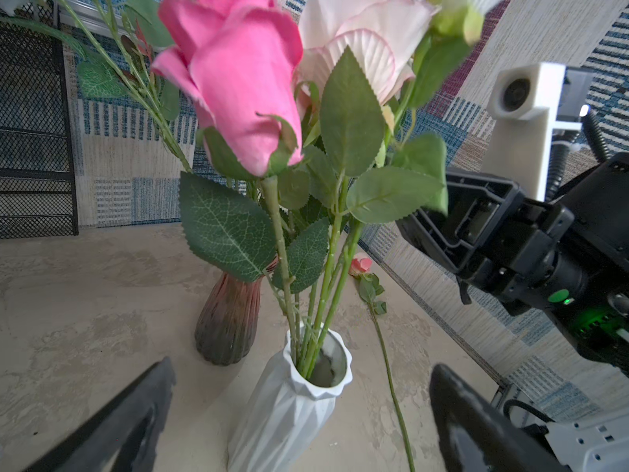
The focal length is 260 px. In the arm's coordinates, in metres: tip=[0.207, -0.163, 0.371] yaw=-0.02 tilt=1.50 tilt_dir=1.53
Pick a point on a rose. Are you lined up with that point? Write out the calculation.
Rose: pixel (230, 61)
Where the gripper would land if lowered vertically: below the image
Error right in the image ≈ -0.049 m
Error up in the image ≈ 0.036 m
Image right, in the arm's axes = (cos(yaw), sin(yaw)) = (cos(-0.02), sin(-0.02)) = (1.000, -0.020)
Image up, in the arm's axes = (-sin(yaw), cos(yaw)) = (0.020, 1.000)
Move = error right × image right + error up × image up = -0.049 × (1.000, -0.020) + 0.036 × (0.020, 1.000) = (-0.048, 0.037) m
Target = tip + move = (0.207, -0.163) + (-0.048, 0.037) = (0.159, -0.126) m
Length of the move = √((-0.048)² + 0.037²) = 0.061 m
Lined up (within 0.02 m)? 0.061 ≥ 0.02, so no
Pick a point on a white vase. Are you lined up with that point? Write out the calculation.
White vase: pixel (291, 407)
Where the gripper would land if lowered vertically: below the image
Error right in the image ≈ 0.046 m
Error up in the image ≈ 0.075 m
Image right, in the arm's axes = (cos(yaw), sin(yaw)) = (cos(-0.02), sin(-0.02)) = (1.000, -0.020)
Image up, in the arm's axes = (-sin(yaw), cos(yaw)) = (0.020, 1.000)
Move = error right × image right + error up × image up = 0.046 × (1.000, -0.020) + 0.075 × (0.020, 1.000) = (0.048, 0.074) m
Target = tip + move = (0.207, -0.163) + (0.048, 0.074) = (0.255, -0.089) m
Length of the move = √(0.048² + 0.074²) = 0.088 m
Lined up (within 0.02 m)? 0.088 ≥ 0.02, so no
